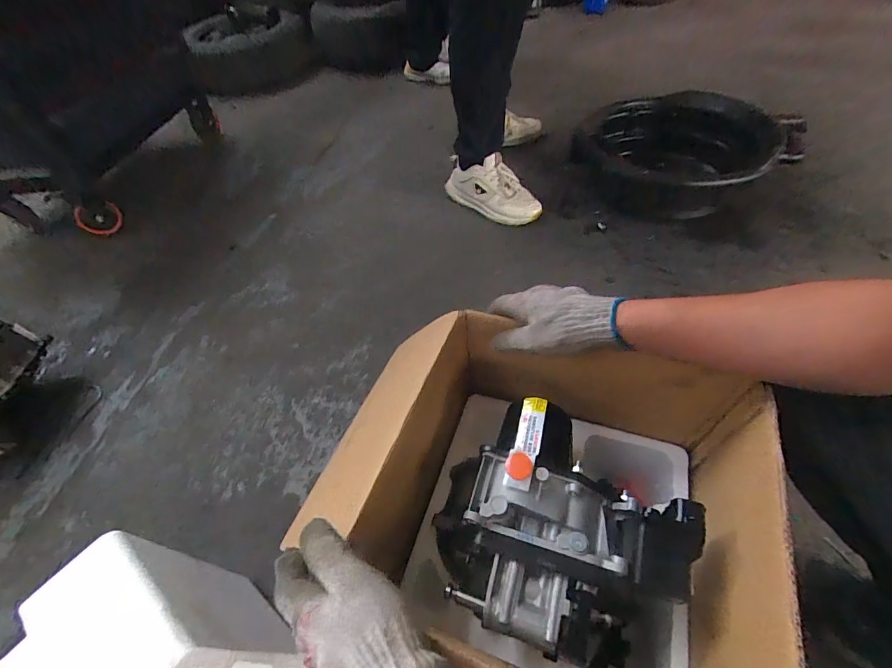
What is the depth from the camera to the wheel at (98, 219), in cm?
113.0
